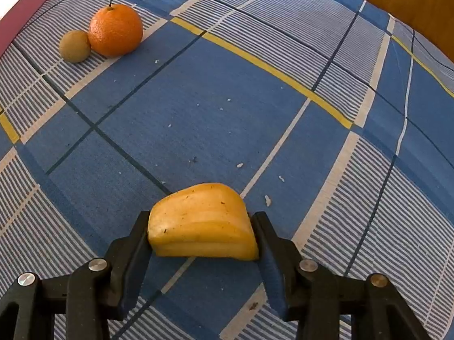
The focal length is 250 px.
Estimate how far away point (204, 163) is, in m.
0.137
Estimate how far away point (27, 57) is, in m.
0.171
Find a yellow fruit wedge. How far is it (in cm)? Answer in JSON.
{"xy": [204, 219], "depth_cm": 9.3}
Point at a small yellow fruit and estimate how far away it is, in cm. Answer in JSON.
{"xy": [73, 44], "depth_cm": 15.2}
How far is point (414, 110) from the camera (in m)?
0.155
